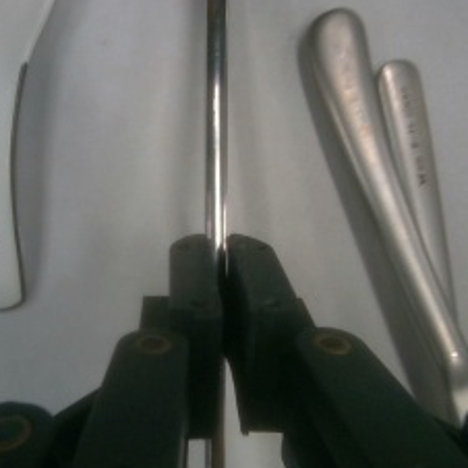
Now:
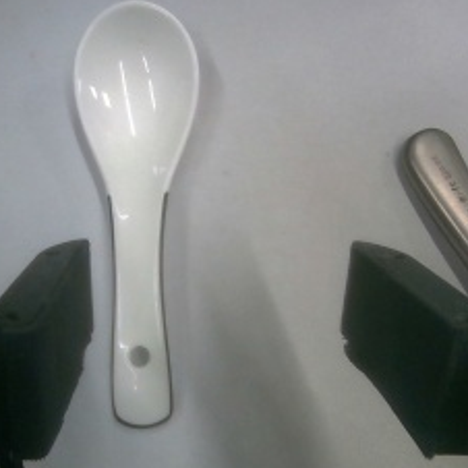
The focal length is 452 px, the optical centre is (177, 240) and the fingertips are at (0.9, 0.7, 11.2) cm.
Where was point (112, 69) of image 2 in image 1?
out of view
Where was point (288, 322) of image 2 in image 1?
[154, 216]
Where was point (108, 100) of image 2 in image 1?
out of view
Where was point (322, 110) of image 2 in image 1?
out of view
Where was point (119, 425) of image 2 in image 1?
out of view
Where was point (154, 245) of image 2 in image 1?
[6, 127]
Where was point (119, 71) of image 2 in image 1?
out of view
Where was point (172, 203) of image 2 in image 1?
[34, 77]
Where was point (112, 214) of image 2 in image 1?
out of view
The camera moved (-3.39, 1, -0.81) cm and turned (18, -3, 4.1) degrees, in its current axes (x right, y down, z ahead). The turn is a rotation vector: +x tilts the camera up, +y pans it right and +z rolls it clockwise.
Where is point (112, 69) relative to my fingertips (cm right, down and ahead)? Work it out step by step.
Same point in image 1: out of view, so can't triangulate
Depth ~ 15.0 cm
Right of the camera = (x - centre x) * depth / focal length = (112 - 177) * 15.0 / 452 = -2.2 cm
Down from the camera = (y - centre y) * depth / focal length = (69 - 240) * 15.0 / 452 = -5.7 cm
Offset = (right, down, depth) - fingertips = (-2.2, -5.7, 15.0) - (0.9, 0.7, 11.2) = (-3.1, -6.4, 3.8) cm
Is that point where the fingertips would close? no
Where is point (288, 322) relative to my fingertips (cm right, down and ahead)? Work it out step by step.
Same point in image 1: (154, 216)
Lens distortion: small
Corrected for the turn = (154, 216) rotated by (-18, 3, -4.1) degrees = (181, 362)
Shift in x = 181 - 288 = -107 px
Pixels from centre = 181 - 177 = 4 px
Depth = (focal length * move right - pixels from centre * move ahead) / shift = (452 * (-3.39) - 4 * (-0.81)) / (-107) = (-1532.28 - (-3.24)) / (-107) = -1529.04 / (-107) = 14.3 cm
Right of the camera = (x - centre x) * depth / focal length = (288 - 177) * 14.3 / 452 = 3.5 cm
Down from the camera = (y - centre y) * depth / focal length = (322 - 240) * 14.3 / 452 = 2.6 cm
Offset = (right, down, depth) - fingertips = (3.5, 2.6, 14.3) - (0.9, 0.7, 11.2) = (2.6, 1.9, 3.1) cm
Is that point where the fingertips would close? no
